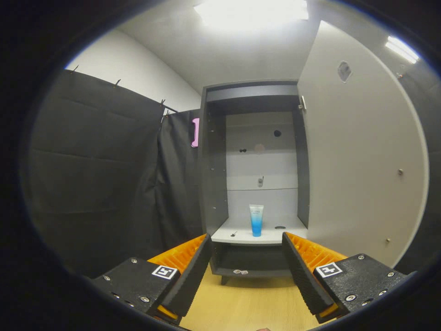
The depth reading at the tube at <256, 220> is 0.460 meters.
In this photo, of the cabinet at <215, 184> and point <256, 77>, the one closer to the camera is the cabinet at <215, 184>.
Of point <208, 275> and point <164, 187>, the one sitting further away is point <164, 187>.
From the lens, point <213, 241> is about 0.488 meters away.
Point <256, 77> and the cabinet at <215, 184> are 2.488 meters apart.
